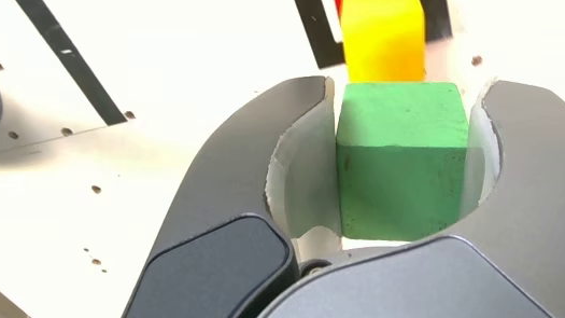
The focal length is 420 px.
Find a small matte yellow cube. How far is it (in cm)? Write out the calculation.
Pixel: (383, 22)
Opposite edges: (343, 33), (424, 33)
Size in pixels = 424 - 343 = 81 px
Real size ~ 3.9 cm
Depth = focal length * real size / size in pixels = 420 * 3.9 / 81 = 20.2 cm
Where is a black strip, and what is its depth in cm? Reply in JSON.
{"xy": [51, 32], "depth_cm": 30.5}
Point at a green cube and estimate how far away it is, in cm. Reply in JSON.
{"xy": [383, 162], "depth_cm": 11.3}
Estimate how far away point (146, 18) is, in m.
0.295
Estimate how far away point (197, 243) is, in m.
0.071
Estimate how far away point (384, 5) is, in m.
0.212
